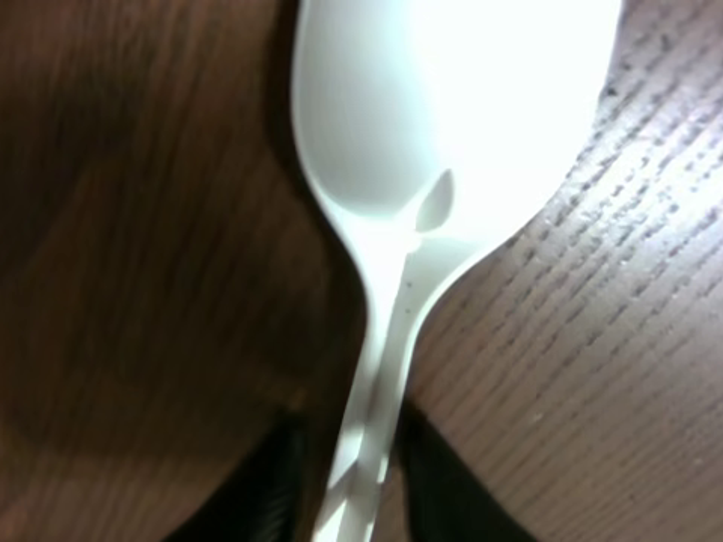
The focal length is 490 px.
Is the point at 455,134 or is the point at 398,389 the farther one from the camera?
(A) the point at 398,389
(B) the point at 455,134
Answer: A
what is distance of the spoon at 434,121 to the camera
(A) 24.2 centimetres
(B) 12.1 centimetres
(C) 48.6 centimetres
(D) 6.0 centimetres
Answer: D
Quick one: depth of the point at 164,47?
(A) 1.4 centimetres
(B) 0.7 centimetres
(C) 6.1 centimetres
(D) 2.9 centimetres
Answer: C
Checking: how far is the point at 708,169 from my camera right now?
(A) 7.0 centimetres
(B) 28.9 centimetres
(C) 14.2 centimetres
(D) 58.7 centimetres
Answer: A
